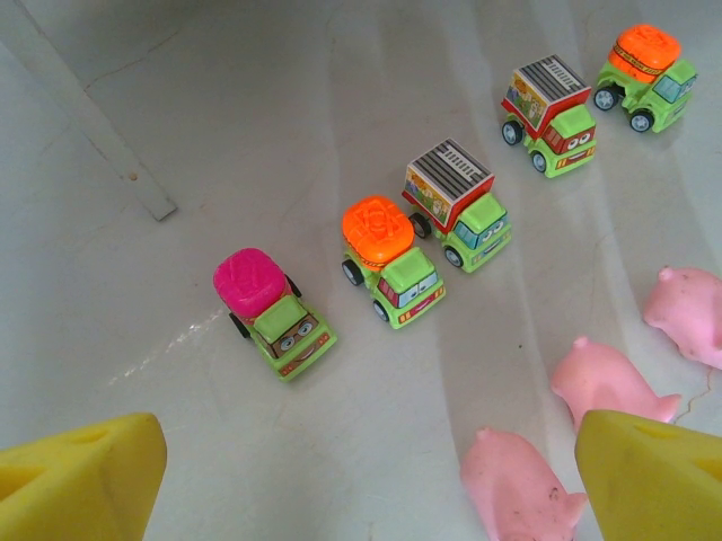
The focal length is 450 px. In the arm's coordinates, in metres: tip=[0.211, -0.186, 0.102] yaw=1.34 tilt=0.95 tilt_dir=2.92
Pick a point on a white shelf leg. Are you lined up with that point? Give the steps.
White shelf leg: at (24, 38)
Spot straight below the gripper: (373, 470)
Error right in the picture ≈ -0.107 m
Error up in the picture ≈ 0.118 m
Picture right, in the arm's axes = (cos(yaw), sin(yaw)) = (cos(1.34), sin(1.34)) = (0.229, 0.973)
Picture up, in the arm's axes = (-sin(yaw), cos(yaw)) = (-0.973, 0.229)
Move = error right * picture right + error up * picture up = -0.107 * (0.229, 0.973) + 0.118 * (-0.973, 0.229) = (-0.139, -0.077) m
New position = tip + move = (0.211, -0.186) + (-0.139, -0.077) = (0.072, -0.263) m
Distance to move = sqrt((-0.139)^2 + (-0.077)^2) = 0.159 m
Lined up (within 0.02 m)? 0.159 >= 0.02, so no
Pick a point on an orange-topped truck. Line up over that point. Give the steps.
Orange-topped truck: at (402, 278)
Spot straight below the gripper: (373, 470)
Error right in the picture ≈ 0.014 m
Error up in the picture ≈ 0.068 m
Picture right, in the arm's axes = (cos(yaw), sin(yaw)) = (cos(1.34), sin(1.34)) = (0.229, 0.973)
Picture up, in the arm's axes = (-sin(yaw), cos(yaw)) = (-0.973, 0.229)
Move = error right * picture right + error up * picture up = 0.014 * (0.229, 0.973) + 0.068 * (-0.973, 0.229) = (-0.063, 0.029) m
New position = tip + move = (0.211, -0.186) + (-0.063, 0.029) = (0.148, -0.157) m
Distance to move = sqrt((-0.063)^2 + 0.029^2) = 0.069 m
Lined up already (within 0.02 m)? 0.069 >= 0.02, so no
